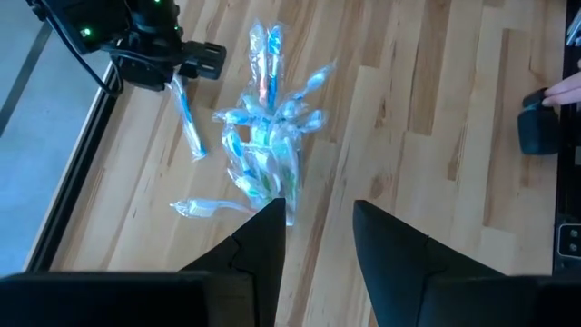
### Do you think the point at column 293, row 78 or the point at column 37, row 282 is closer to the camera?
the point at column 37, row 282

### What's the z-distance of the point at column 132, row 123 from the camera? In inches, please. No need to be exact.
about 20 inches

### For this image, determine the depth of the point at column 363, row 63. In inches, please. No need to be exact.
about 20 inches

### what depth is the point at column 102, row 270 at
In inches, please. No need to be exact.
about 18 inches

### Estimate how far from the lens the point at column 388, row 58 is. In inches, please. No need to be exact.
about 20 inches

